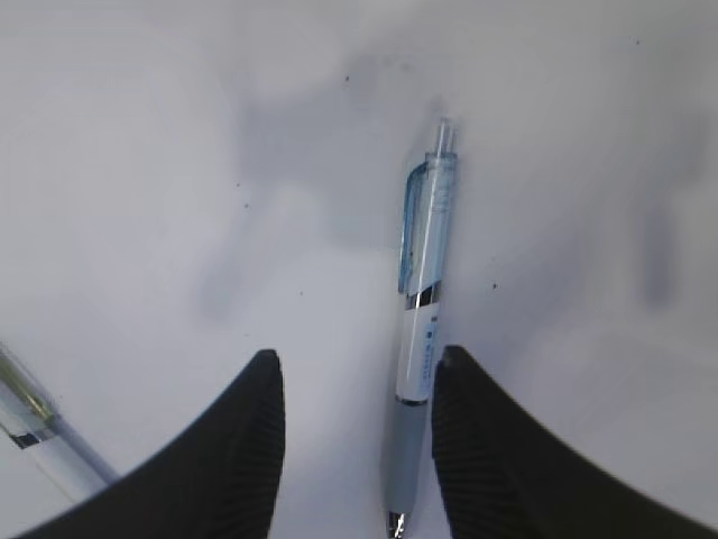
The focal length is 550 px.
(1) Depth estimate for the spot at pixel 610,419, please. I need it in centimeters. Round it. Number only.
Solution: 20
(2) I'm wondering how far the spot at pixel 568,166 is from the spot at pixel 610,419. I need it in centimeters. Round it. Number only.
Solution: 9
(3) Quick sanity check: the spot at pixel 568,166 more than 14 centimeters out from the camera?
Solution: Yes.
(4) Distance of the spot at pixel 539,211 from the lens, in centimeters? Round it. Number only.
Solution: 19
